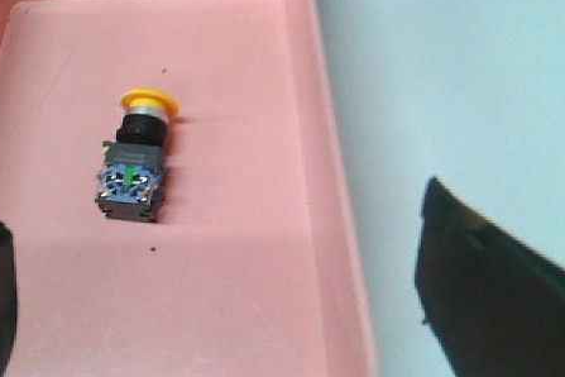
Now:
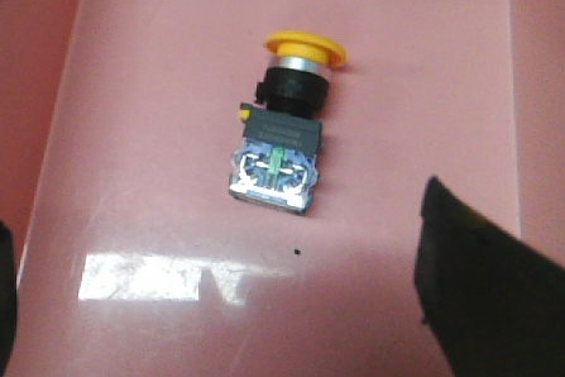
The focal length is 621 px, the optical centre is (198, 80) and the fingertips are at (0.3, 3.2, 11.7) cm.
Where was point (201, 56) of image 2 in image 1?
[80, 123]
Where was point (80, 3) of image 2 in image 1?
out of view
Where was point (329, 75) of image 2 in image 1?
[166, 119]
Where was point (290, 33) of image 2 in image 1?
[135, 89]
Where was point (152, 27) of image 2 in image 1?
[43, 109]
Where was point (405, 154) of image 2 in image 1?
[227, 174]
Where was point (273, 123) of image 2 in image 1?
[125, 150]
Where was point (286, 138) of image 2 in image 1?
[134, 159]
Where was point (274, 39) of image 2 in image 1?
[126, 96]
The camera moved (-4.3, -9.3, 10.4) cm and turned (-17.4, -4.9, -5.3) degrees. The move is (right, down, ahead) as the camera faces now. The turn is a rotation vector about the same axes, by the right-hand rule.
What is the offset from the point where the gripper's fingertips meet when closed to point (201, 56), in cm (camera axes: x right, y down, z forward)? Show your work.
Match in image 1: (80, 123)
Lens distortion: small
Without the rotation = (80, 123) rotated by (17.4, 4.9, 5.3) degrees = (137, -77)
Disparity in y = -77 - 56 = -133 px
Pixels from centre = -77 - 80 = -157 px
Depth = (focal length * move down - pixels from centre * move ahead) / disparity = (621 * (-9.3) - (-157) * 10.4) / (-133) = (-5775.3 - (-1632.8)) / (-133) = -4142.5 / (-133) = 31.1 cm
Right of the camera = (x - centre x) * depth / focal length = (201 - 198) * 31.1 / 621 = 0.2 cm
Down from the camera = (y - centre y) * depth / focal length = (56 - 80) * 31.1 / 621 = -1.2 cm
From the fingertips = (right, down, depth) - fingertips = (0.2, -1.2, 31.1) - (0.3, 3.2, 11.7) = (-0.1, -4.4, 19.4) cm
Between the fingers? no
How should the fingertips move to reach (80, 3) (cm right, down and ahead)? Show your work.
Match in image 1: out of view, so can't triangulate
Estimated depth ~ 33.1 cm
Right of the camera = (x - centre x) * depth / focal length = (80 - 198) * 33.1 / 621 = -6.3 cm
Down from the camera = (y - centre y) * depth / focal length = (3 - 80) * 33.1 / 621 = -4.1 cm
From the fingertips = (right, down, depth) - fingertips = (-6.3, -4.1, 33.1) - (0.3, 3.2, 11.7) = (-6.6, -7.3, 21.4) cm
Between the fingers? no
